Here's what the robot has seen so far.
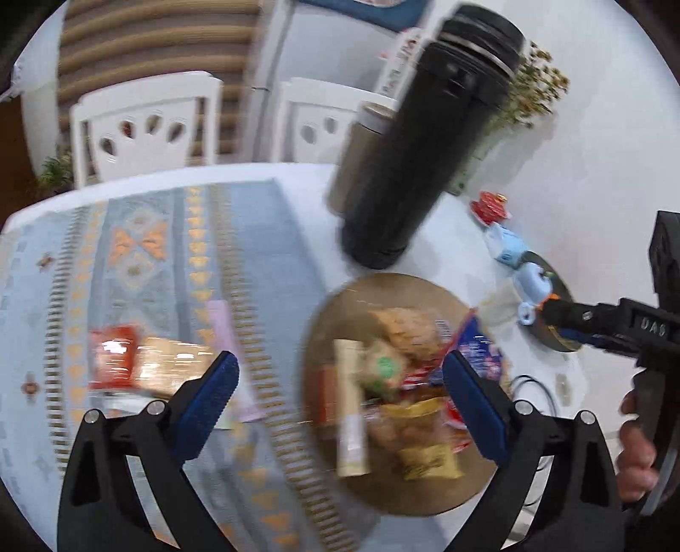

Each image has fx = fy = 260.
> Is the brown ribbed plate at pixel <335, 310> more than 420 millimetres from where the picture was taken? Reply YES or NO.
NO
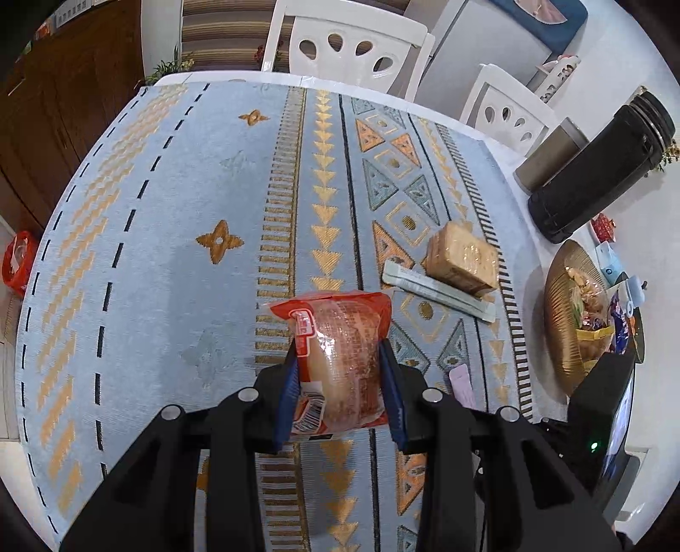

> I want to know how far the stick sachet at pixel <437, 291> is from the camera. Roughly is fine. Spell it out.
two hundred forty-five millimetres
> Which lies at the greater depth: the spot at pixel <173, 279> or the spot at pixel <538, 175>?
the spot at pixel <538, 175>
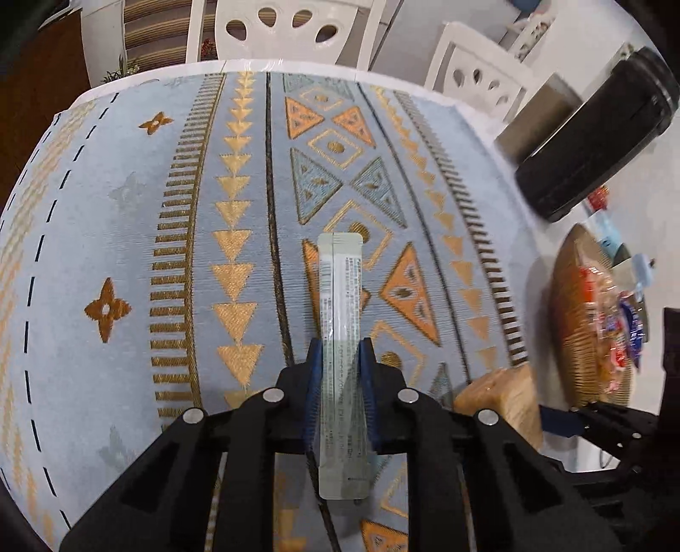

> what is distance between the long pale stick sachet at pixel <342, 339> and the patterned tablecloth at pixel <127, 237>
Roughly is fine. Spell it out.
one hundred seventy millimetres
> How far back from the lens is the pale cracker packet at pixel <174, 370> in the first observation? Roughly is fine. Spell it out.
one hundred ninety-seven millimetres
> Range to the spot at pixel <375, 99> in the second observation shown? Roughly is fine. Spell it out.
three hundred ninety-three millimetres
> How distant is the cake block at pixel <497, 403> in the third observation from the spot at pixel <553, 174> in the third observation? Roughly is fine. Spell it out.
three hundred forty-one millimetres
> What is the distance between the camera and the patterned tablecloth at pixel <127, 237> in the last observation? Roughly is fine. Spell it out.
one hundred forty-four millimetres
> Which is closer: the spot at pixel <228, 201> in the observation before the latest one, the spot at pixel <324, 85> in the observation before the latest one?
the spot at pixel <228, 201> in the observation before the latest one
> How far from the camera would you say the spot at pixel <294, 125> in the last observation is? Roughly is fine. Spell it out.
two hundred thirty millimetres
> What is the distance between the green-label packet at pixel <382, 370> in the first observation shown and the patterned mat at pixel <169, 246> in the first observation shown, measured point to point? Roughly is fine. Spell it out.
three hundred fifteen millimetres
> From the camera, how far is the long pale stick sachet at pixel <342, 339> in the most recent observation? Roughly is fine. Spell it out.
one hundred twenty-three millimetres
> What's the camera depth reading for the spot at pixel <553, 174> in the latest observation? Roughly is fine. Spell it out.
two hundred fifty-seven millimetres
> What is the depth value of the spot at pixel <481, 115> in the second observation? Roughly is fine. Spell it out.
five hundred thirty-one millimetres
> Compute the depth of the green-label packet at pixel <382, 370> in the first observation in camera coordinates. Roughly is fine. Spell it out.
two hundred forty-four millimetres
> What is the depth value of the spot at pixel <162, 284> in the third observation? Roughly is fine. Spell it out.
one hundred forty-three millimetres
